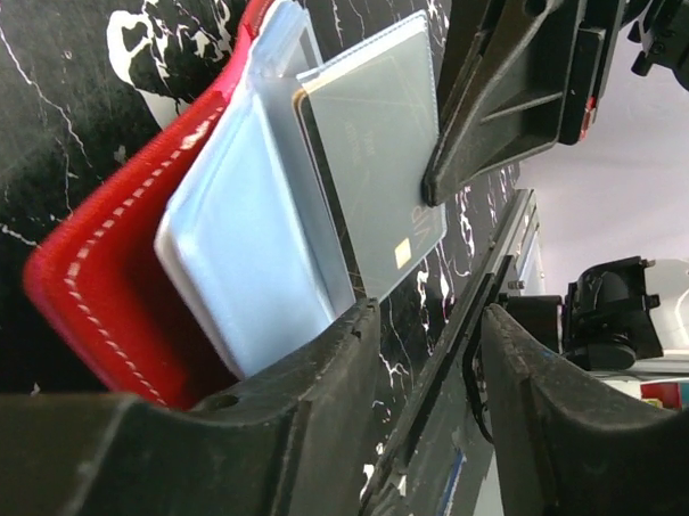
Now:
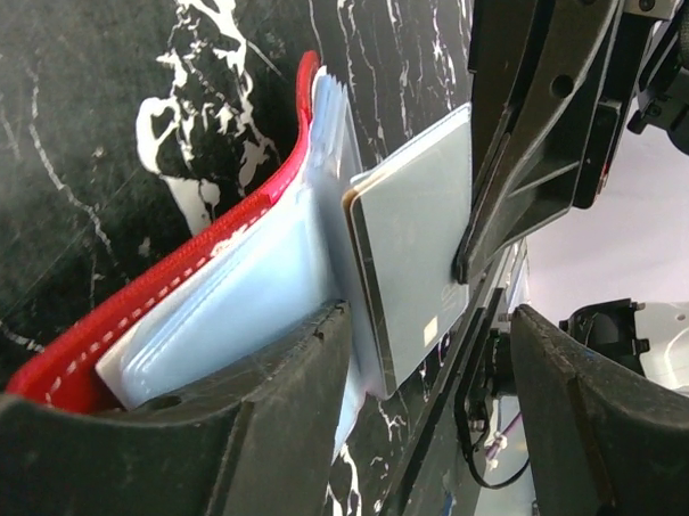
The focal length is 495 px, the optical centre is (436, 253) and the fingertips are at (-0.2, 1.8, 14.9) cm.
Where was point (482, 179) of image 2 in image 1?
[453, 100]
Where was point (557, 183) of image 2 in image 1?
[542, 119]
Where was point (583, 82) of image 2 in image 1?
[559, 2]
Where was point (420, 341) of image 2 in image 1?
[392, 262]
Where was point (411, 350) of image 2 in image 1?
[383, 270]
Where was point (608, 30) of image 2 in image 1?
out of view
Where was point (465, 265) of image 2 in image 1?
[432, 185]
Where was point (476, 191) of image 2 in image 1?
[446, 112]
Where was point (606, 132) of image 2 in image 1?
[589, 60]
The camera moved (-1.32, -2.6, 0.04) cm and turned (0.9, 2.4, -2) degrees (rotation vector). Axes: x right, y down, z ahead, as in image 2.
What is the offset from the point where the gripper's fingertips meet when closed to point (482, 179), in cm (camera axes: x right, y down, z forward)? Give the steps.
In image 1: (453, 100)
Lens distortion: small
Corrected for the turn = (453, 100) rotated by (-0.9, -2.4, 2) degrees = (437, 109)
Shift in y = 109 - 179 = -70 px
Pixels from centre = 109 - 253 = -144 px
Depth = (focal length × move down - pixels from centre × move ahead) / shift = (495 × (-2.6) - (-144) × 0.04) / (-70) = (-1287 - (-5.76)) / (-70) = -1281.24 / (-70) = 18.3 cm
Right of the camera = (x - centre x) × depth / focal length = (482 - 436) × 18.3 / 495 = 1.7 cm
Down from the camera = (y - centre y) × depth / focal length = (179 - 253) × 18.3 / 495 = -2.7 cm
Offset = (right, down, depth) - fingertips = (1.7, -2.7, 18.3) - (-0.2, 1.8, 14.9) = (1.9, -4.5, 3.4) cm
Would the fingertips close on that exact spot? no
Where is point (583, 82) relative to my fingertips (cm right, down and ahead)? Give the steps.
In image 1: (559, 2)
Lens distortion: small
Corrected for the turn = (559, 2) rotated by (-0.9, -2.4, 2) degrees = (545, 18)
Shift in y = 18 - 82 = -64 px
Pixels from centre = 18 - 253 = -235 px
Depth = (focal length × move down - pixels from centre × move ahead) / shift = (495 × (-2.6) - (-235) × 0.04) / (-64) = (-1287 - (-9.4)) / (-64) = -1277.6 / (-64) = 20.0 cm
Right of the camera = (x - centre x) × depth / focal length = (583 - 436) × 20.0 / 495 = 5.9 cm
Down from the camera = (y - centre y) × depth / focal length = (82 - 253) × 20.0 / 495 = -6.9 cm
Offset = (right, down, depth) - fingertips = (5.9, -6.9, 20.0) - (-0.2, 1.8, 14.9) = (6.1, -8.7, 5.1) cm
Would the fingertips close on that exact spot? no
